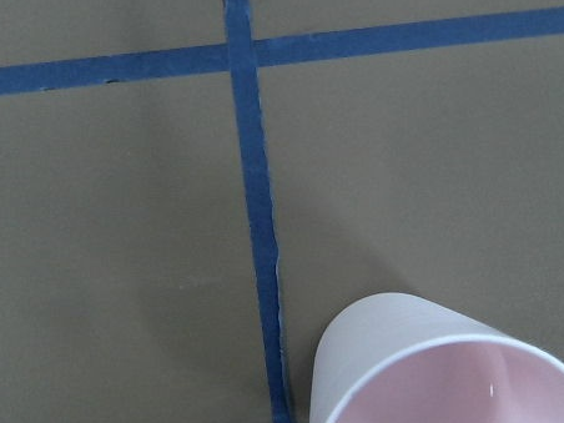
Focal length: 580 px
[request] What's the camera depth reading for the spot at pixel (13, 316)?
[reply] Approximately 22.1 centimetres.
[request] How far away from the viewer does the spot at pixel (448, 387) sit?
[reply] Approximately 22.4 centimetres.
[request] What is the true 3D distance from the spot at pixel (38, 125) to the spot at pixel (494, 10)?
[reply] Approximately 17.5 centimetres.
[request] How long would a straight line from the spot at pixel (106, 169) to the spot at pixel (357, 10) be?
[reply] Approximately 11.0 centimetres.
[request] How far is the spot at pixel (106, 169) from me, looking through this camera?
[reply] Approximately 21.6 centimetres.
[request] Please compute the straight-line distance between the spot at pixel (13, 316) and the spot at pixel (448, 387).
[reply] Approximately 16.7 centimetres.
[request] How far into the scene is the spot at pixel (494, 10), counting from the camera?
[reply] Approximately 21.4 centimetres.
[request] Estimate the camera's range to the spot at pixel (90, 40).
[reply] Approximately 21.0 centimetres.
